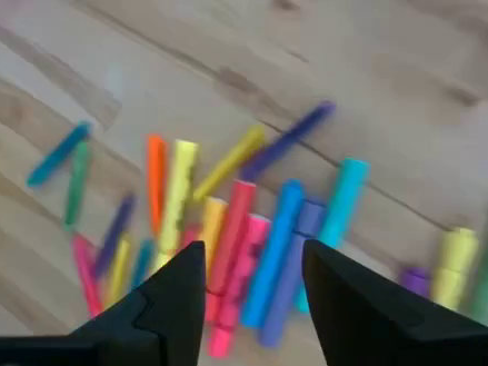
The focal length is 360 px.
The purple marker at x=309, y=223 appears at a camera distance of 0.267 meters.
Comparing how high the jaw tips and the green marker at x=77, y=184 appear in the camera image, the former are lower.
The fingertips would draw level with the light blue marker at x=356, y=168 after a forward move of 0.151 meters.
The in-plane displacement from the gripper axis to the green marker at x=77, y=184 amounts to 0.150 meters to the left and 0.050 meters down.
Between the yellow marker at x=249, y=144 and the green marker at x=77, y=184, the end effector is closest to the yellow marker.
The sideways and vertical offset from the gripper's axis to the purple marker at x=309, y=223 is 0.050 meters to the right and 0.055 meters down.
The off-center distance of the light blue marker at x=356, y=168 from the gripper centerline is 0.080 meters to the right.
